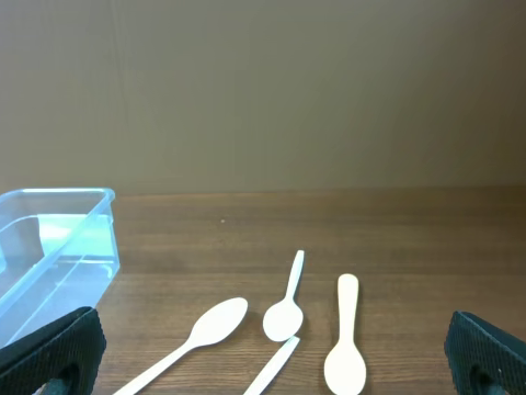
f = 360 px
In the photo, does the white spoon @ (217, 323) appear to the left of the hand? yes
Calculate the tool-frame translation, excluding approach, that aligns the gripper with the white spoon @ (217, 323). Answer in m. Shift 0.056 metres left and 0.184 metres down.
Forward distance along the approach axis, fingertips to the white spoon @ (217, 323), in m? That'd be 0.191 metres.
